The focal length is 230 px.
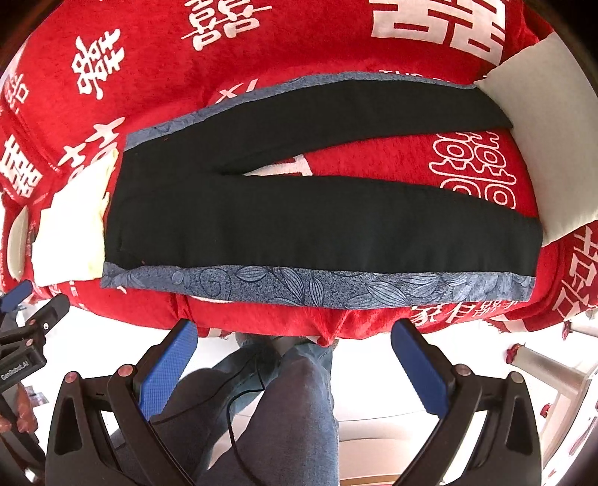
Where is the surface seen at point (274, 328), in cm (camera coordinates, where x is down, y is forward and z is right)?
(12.4, 36.0, -3.0)

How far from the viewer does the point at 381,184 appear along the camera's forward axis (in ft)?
0.95

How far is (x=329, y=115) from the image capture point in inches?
12.56

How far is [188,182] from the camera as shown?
1.131ft

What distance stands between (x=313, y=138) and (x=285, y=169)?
2.54 inches

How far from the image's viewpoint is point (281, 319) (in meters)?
0.34

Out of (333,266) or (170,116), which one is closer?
(333,266)

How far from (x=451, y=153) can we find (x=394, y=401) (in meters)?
0.91

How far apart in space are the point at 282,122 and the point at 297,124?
2.6cm

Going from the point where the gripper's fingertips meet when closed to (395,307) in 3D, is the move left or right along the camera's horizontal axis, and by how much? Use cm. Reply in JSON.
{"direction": "right", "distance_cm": 13.9}

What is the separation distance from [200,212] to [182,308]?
180mm

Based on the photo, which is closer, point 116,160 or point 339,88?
point 339,88

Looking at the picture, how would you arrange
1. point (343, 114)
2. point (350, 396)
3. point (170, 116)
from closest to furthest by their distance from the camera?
point (343, 114)
point (170, 116)
point (350, 396)

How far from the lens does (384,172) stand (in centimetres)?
29.5

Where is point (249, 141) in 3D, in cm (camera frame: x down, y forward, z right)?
(-17.9, 33.7, -7.0)

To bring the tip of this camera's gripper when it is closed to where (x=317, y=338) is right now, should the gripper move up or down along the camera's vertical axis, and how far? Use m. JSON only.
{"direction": "down", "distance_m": 0.109}

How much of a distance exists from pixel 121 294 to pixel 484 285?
26.05 inches

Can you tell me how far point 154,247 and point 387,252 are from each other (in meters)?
0.36

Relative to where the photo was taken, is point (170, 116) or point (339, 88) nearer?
point (339, 88)

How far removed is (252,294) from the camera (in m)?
0.32

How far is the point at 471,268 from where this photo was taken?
0.25 metres

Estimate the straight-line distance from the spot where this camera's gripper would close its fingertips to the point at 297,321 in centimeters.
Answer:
22.1

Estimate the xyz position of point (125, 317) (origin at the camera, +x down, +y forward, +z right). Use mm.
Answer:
(148, 407, -382)

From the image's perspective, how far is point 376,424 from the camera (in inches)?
28.74

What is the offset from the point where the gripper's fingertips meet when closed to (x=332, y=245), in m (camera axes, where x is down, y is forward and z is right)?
(-0.046, 0.164, 0.050)

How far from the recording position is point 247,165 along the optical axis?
33.0 cm

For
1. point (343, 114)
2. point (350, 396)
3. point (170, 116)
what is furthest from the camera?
point (350, 396)
